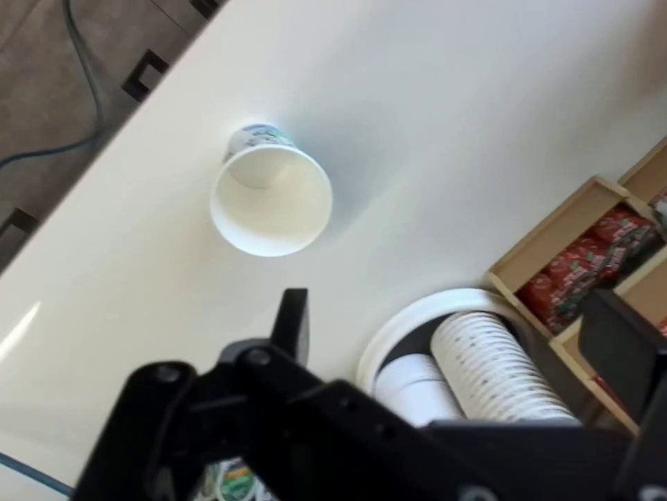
the round white tray at x=456, y=298 compared to the point at x=325, y=24, nearer: the point at x=325, y=24
the point at x=628, y=275 depth estimate: 503 mm
the point at x=19, y=403/the point at x=201, y=136 farther from lens: the point at x=19, y=403
estimated depth of the point at x=121, y=346: 546 mm
the point at x=114, y=118-the point at x=349, y=136 closer to camera: the point at x=349, y=136
